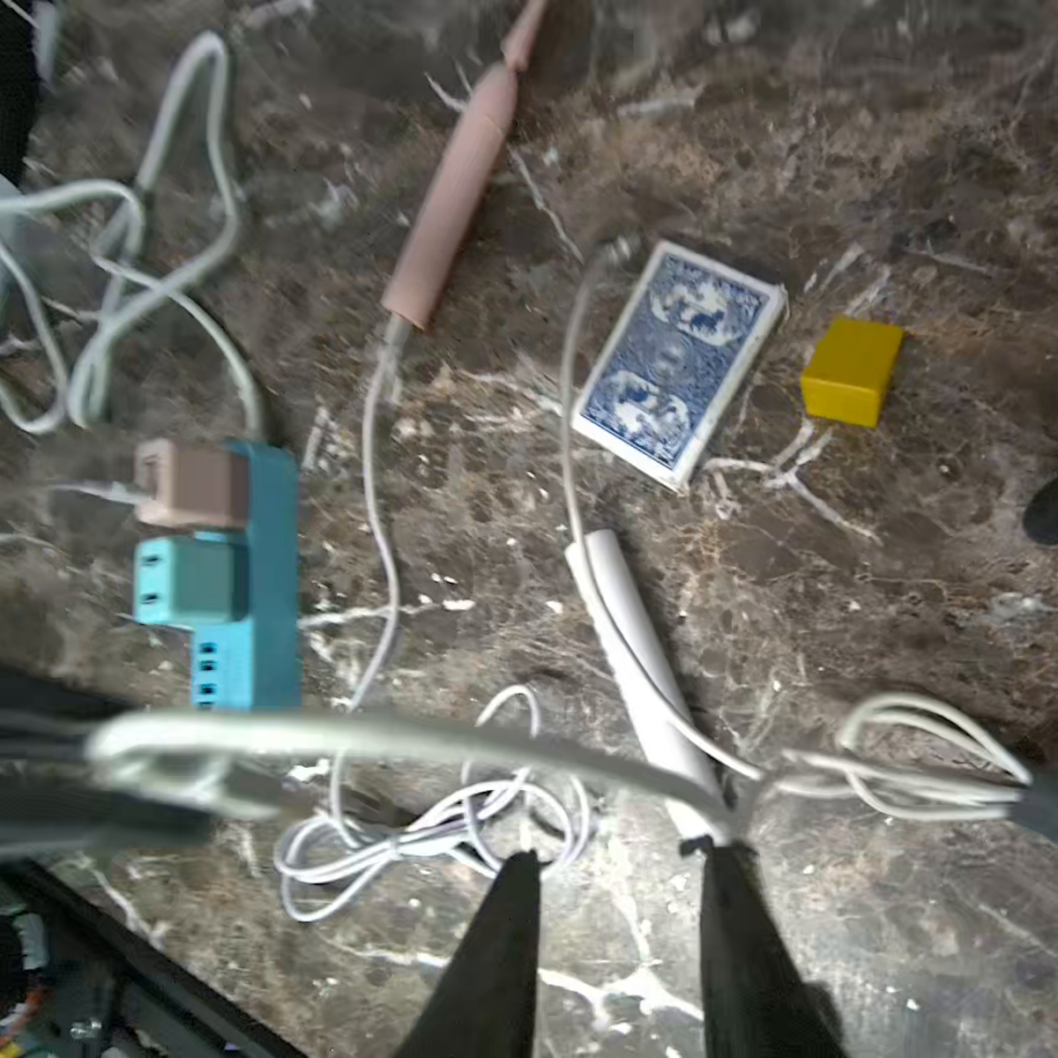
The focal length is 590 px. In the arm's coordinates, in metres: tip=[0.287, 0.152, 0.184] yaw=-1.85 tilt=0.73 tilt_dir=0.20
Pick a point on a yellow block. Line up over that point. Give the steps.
Yellow block: pixel (845, 380)
Spot straight below the gripper: (769, 739)
Error right in the image ~ 0.038 m
Error up in the image ~ 0.128 m
Image right, in the arm's axes = (cos(yaw), sin(yaw)) = (cos(-1.85), sin(-1.85)) = (-0.276, -0.961)
Image up, in the arm's axes = (-sin(yaw), cos(yaw)) = (0.961, -0.276)
Move = error right * image right + error up * image up = 0.038 * (-0.276, -0.961) + 0.128 * (0.961, -0.276) = (0.113, -0.072) m
New position = tip + move = (0.287, 0.152) + (0.113, -0.072) = (0.400, 0.080) m
Distance to move = sqrt(0.113**2 + (-0.072)**2) = 0.134 m
Lined up before the move (within 0.02 m)? 0.134 >= 0.02, so no
